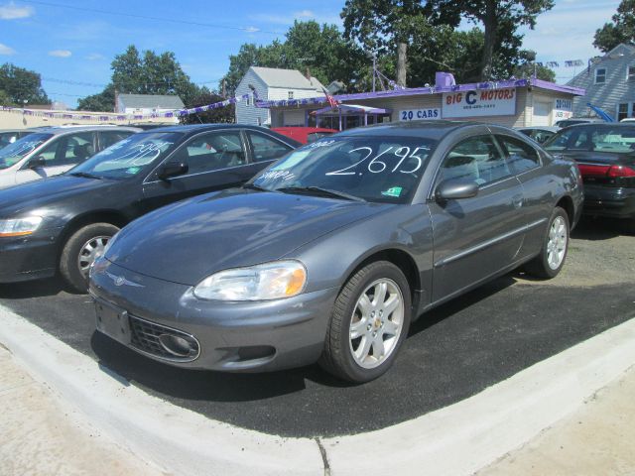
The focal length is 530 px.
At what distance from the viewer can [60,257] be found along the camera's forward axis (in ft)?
15.6

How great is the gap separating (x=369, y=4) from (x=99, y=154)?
98.1 ft

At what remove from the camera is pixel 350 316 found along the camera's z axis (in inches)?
115

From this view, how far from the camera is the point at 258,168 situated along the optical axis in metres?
6.16

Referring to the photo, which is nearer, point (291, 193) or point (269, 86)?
point (291, 193)

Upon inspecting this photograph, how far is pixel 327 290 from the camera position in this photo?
2.80 metres

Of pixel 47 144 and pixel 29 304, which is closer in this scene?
pixel 29 304

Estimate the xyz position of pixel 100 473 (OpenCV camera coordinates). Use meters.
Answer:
(-1.00, 1.08, 2.46)

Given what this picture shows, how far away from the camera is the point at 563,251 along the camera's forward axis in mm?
5211

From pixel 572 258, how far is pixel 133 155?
16.1 feet

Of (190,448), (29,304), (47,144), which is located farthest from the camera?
(47,144)

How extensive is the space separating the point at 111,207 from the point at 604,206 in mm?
5541

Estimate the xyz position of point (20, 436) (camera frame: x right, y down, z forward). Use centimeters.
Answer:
(-153, 102, 275)

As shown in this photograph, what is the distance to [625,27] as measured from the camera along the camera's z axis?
56.8m

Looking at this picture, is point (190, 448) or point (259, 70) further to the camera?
point (259, 70)

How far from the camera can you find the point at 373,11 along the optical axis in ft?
107

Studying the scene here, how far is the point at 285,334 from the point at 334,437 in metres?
0.55

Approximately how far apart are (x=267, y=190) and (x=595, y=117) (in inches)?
1063

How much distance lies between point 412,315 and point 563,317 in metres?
1.43

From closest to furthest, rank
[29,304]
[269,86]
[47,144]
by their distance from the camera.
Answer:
[29,304]
[47,144]
[269,86]

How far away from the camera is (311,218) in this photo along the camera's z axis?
125 inches

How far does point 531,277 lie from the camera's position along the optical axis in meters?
5.20

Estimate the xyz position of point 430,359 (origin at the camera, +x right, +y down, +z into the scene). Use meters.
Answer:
(0.72, 0.78, 3.44)
